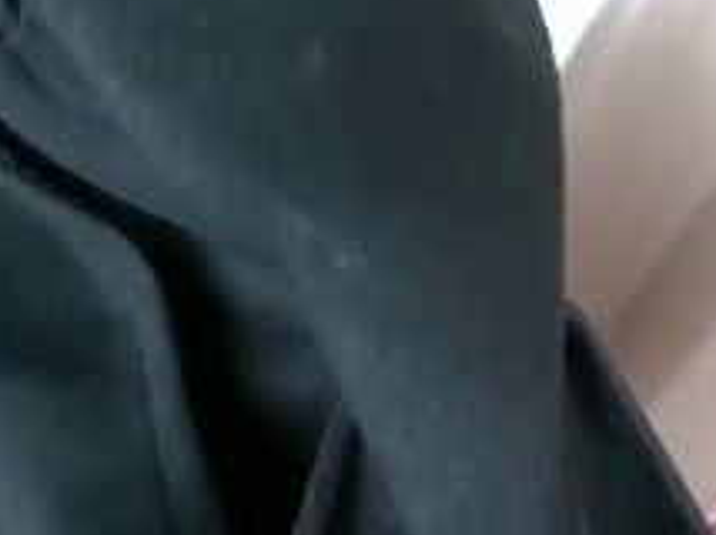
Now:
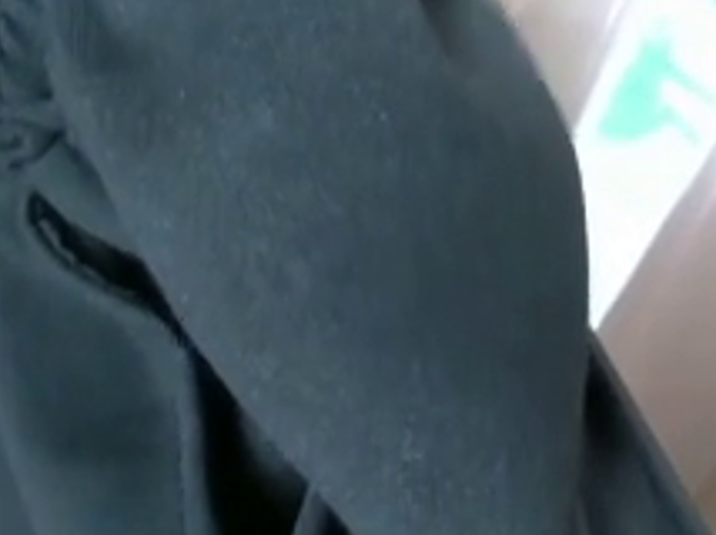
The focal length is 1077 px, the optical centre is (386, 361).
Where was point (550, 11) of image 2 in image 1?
out of view
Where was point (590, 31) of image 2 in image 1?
out of view
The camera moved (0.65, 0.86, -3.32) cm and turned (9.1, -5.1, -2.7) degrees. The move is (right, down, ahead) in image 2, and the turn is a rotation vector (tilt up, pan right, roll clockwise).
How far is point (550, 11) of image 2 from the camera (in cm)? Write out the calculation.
Match in image 1: out of view, so can't triangulate
Depth ~ 73.9 cm
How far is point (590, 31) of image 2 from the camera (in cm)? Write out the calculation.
Match in image 1: out of view, so can't triangulate
Depth ~ 71.4 cm
